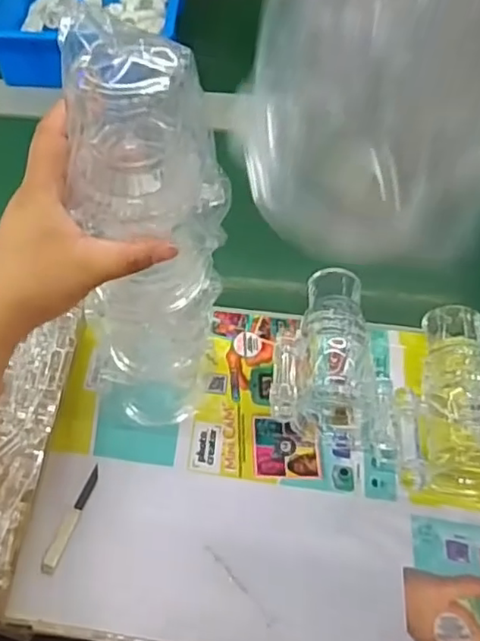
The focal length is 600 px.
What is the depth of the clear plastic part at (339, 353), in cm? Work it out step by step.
Edge pixels: (331, 268), (379, 461)
Physical span across the view ≈ 19.2 cm
Apparent span = √((379 - 331)² + (461 - 268)²) = 199 px
Depth = focal length · physical span / apparent span = 600 · 19.2 / 199 = 57.9 cm
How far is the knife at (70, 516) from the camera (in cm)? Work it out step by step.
Edge pixels: (97, 464), (44, 573)
Physical span across the view ≈ 10.8 cm
Apparent span = √((97 - 44)² + (573 - 464)²) = 121 px
Depth = focal length · physical span / apparent span = 600 · 10.8 / 121 = 53.6 cm
